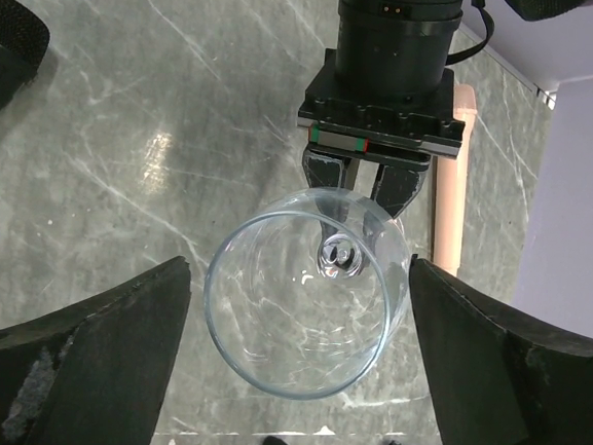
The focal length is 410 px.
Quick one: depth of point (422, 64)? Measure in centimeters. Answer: Point (422, 64) sits about 18.7 cm away.
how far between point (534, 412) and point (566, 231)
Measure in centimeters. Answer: Best guess: 60.3 cm.
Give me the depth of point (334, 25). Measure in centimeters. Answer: The depth is 40.5 cm.
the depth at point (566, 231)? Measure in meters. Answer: Point (566, 231) sits about 0.556 m away.
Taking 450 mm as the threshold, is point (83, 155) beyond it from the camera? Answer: no
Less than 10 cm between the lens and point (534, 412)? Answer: yes
